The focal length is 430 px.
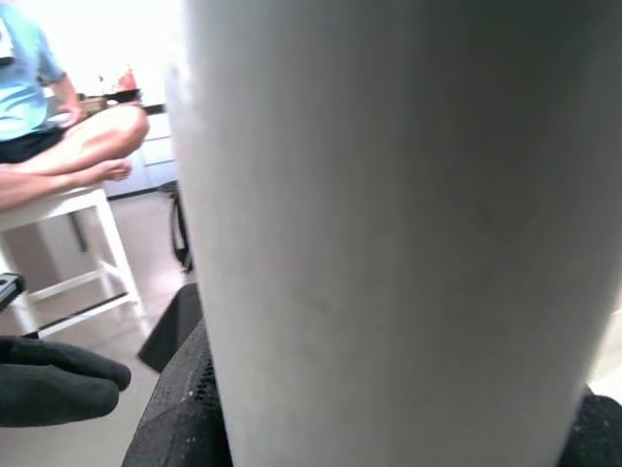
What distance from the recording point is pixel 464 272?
0.053 metres

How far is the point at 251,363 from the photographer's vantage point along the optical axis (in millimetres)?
64

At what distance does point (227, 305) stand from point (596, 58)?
5.7 centimetres

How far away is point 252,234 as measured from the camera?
0.058 m

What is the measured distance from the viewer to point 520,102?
0.159ft

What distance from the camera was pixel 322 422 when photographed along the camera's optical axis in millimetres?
62

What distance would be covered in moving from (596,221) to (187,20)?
0.057 m

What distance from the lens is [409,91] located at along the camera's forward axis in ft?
0.162

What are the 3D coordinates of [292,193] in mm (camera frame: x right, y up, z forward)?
(-2, 5, 54)

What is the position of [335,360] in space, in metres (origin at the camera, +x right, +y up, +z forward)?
(0.003, -0.017, 0.059)

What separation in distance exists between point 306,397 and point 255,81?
4.4cm

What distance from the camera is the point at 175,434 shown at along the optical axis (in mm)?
62

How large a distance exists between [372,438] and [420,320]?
0.065 feet

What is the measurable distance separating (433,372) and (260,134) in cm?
3.9

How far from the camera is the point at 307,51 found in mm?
50

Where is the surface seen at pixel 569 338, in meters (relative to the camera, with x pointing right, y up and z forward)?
(0.036, -0.014, 0.058)

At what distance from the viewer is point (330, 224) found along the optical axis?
0.054 m

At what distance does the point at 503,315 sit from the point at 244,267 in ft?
0.115
